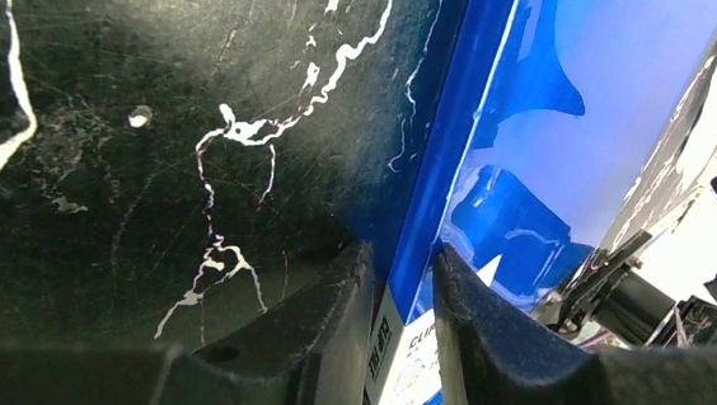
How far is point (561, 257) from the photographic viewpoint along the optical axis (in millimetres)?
325

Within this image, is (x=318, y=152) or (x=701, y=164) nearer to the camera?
(x=318, y=152)

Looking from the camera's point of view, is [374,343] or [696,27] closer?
[374,343]

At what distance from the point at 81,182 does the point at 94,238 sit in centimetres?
1.2

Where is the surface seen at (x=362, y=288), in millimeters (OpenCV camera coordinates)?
(1, 20, 129)

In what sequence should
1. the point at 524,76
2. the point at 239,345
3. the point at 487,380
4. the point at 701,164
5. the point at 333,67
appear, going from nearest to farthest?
the point at 487,380 < the point at 239,345 < the point at 333,67 < the point at 524,76 < the point at 701,164

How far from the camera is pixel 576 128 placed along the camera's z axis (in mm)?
214

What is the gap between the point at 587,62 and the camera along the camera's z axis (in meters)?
0.18

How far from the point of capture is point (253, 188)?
0.354 feet

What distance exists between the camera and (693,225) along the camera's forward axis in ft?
2.37

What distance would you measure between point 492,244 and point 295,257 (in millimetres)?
108

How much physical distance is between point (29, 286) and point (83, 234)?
11 mm

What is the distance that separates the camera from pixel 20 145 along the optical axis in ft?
0.24

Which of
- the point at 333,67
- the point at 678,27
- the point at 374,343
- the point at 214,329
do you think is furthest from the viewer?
the point at 678,27

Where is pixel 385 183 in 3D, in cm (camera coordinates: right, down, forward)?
(0.7, -0.5, 14.0)

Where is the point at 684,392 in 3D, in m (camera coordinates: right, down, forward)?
(0.019, 0.011, 0.031)

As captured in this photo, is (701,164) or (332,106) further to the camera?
(701,164)

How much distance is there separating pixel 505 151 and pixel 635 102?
0.12 metres

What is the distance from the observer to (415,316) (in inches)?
6.58

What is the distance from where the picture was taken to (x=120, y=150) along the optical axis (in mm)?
83

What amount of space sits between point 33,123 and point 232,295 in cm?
6.1

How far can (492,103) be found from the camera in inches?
5.90

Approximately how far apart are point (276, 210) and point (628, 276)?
49.2 cm
